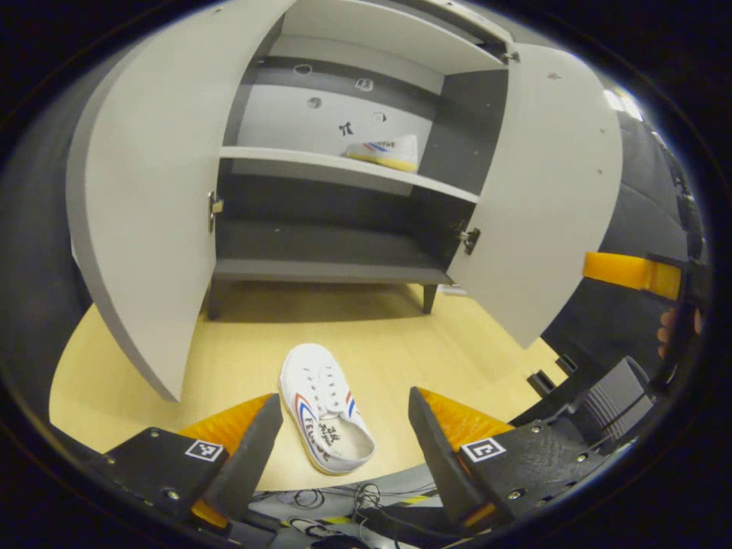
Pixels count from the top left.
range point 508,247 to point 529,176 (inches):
6.3
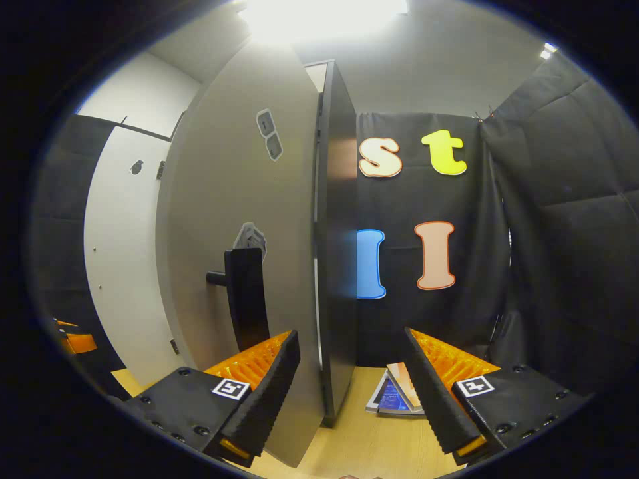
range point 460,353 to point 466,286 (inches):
32.7
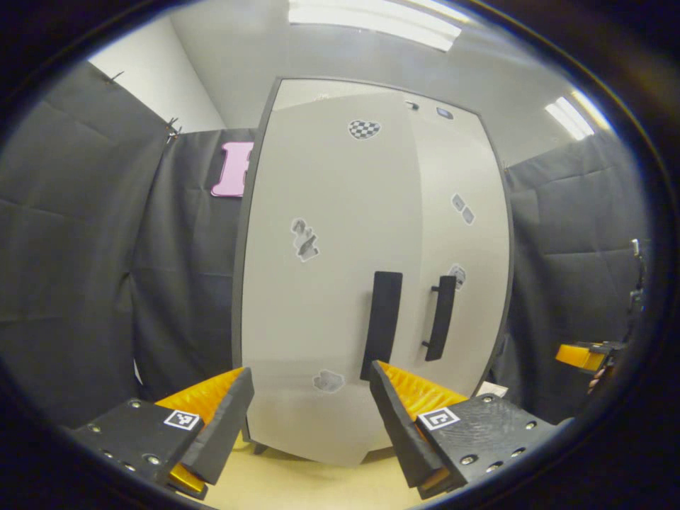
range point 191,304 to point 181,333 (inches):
6.6
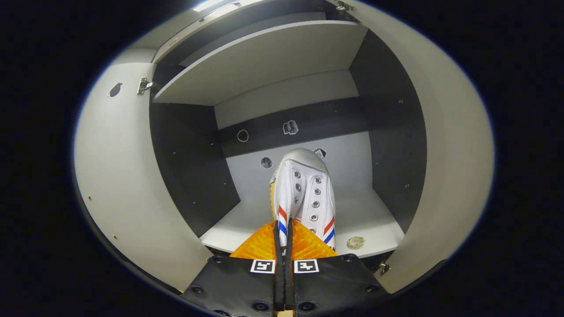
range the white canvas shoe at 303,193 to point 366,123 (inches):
12.8
